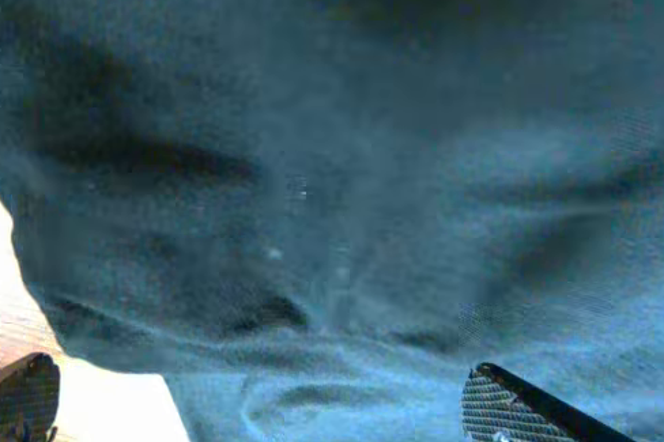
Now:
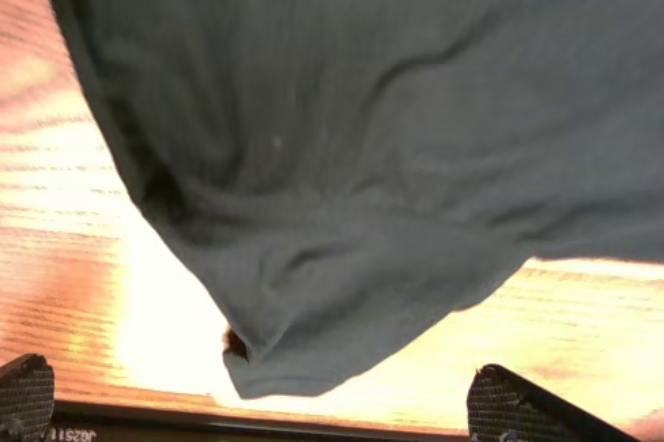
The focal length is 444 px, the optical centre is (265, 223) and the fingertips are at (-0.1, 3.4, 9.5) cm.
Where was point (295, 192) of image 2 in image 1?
[297, 321]
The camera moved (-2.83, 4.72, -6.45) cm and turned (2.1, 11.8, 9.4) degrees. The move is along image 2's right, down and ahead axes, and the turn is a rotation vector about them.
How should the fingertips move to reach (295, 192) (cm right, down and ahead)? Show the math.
Match in image 1: (297, 321)
Lens distortion: small
With the camera's turn undone = (297, 321) rotated by (-2.1, -11.8, -9.4) degrees = (223, 339)
Parallax in y = 339 - 192 = 147 px
Pixels from centre = 339 - 223 = 116 px
Depth = (focal length · move down - pixels from centre · move ahead) / parallax = (444 · 4.72 - 116 · (-6.45)) / 147 = (2095.68 - (-748.2)) / 147 = 2843.88 / 147 = 19.3 cm
Right of the camera = (x - centre x) · depth / focal length = (295 - 265) · 19.3 / 444 = 1.3 cm
Down from the camera = (y - centre y) · depth / focal length = (192 - 223) · 19.3 / 444 = -1.3 cm
From the fingertips = (right, down, depth) - fingertips = (1.3, -1.3, 19.3) - (-0.1, 3.4, 9.5) = (1.4, -4.7, 9.8) cm
Is that point where the fingertips would close? no
